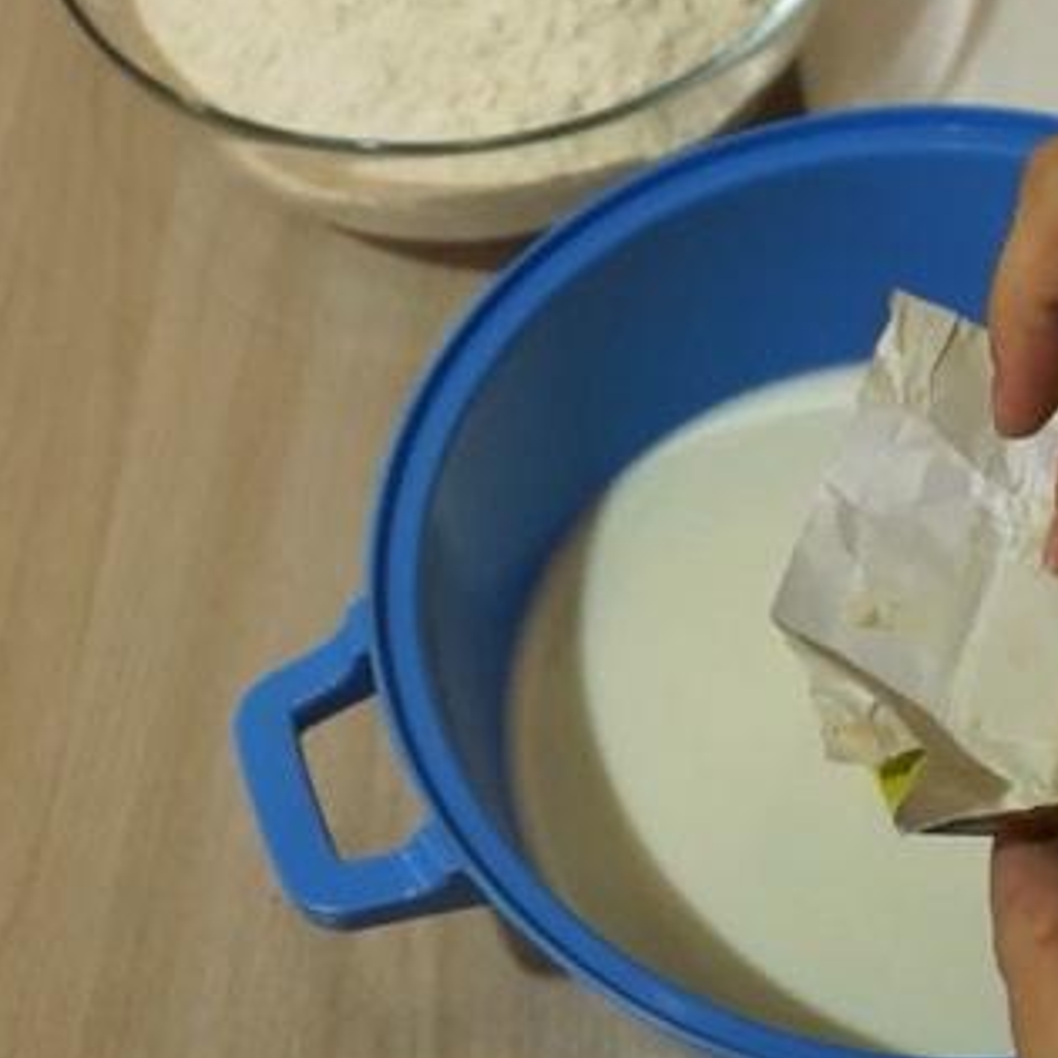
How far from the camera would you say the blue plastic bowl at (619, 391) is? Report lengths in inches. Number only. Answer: 22.5
